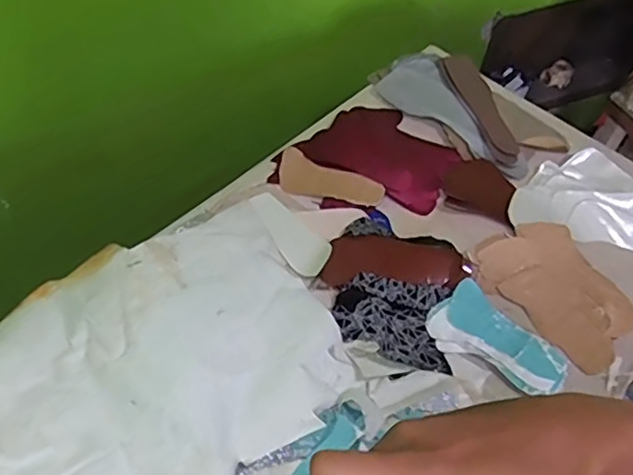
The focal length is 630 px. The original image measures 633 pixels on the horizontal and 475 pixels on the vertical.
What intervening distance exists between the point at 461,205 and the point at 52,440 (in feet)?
2.11

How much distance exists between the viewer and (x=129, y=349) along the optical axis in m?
0.76

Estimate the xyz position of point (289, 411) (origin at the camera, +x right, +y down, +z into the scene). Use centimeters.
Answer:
(-3.1, 20.4, 73.5)

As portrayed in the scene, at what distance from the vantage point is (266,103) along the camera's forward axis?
1.54 m

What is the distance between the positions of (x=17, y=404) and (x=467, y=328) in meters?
0.56

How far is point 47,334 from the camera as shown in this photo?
0.78 metres

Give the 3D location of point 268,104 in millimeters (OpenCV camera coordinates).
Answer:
(-119, -327, 1547)

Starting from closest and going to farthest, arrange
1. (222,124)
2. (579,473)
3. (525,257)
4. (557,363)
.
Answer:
(579,473), (557,363), (525,257), (222,124)

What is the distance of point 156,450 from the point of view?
0.70 meters

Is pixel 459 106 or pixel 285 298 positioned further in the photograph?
pixel 459 106

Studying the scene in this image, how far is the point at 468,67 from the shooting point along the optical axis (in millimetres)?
1084

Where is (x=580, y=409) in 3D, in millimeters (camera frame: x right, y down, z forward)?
(127, 83, 301)

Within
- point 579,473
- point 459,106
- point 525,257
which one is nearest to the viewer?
point 579,473

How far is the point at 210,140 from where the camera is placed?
1640mm

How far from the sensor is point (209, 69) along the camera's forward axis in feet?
4.99

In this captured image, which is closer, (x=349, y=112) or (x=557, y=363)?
(x=557, y=363)

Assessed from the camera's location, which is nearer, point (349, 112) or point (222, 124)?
point (349, 112)

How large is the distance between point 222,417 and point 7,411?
0.827 ft

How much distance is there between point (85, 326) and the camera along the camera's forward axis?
30.81 inches

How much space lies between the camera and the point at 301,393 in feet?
2.47

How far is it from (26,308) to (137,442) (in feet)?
0.81

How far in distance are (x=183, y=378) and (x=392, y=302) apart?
28.7 cm

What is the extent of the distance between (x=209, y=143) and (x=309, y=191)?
756 millimetres
